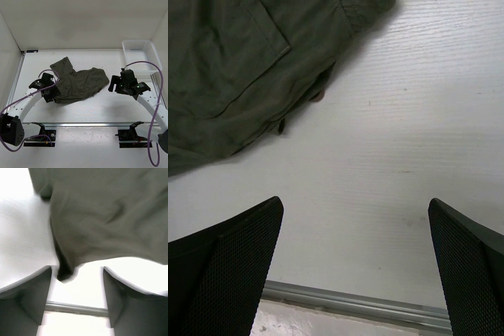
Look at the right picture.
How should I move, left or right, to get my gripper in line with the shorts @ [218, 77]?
left
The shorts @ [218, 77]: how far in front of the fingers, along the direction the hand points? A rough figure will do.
approximately 17 cm
